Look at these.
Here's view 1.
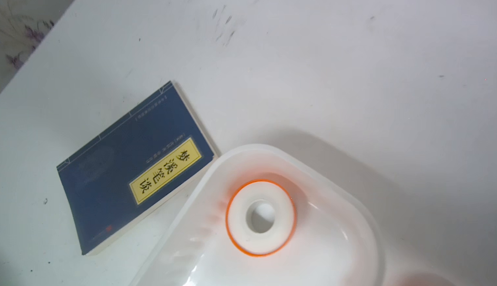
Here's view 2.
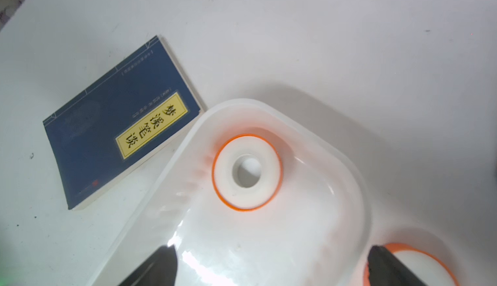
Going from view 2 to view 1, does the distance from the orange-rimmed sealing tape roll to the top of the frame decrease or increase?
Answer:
Increase
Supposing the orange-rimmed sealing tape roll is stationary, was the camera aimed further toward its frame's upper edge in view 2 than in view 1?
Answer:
No
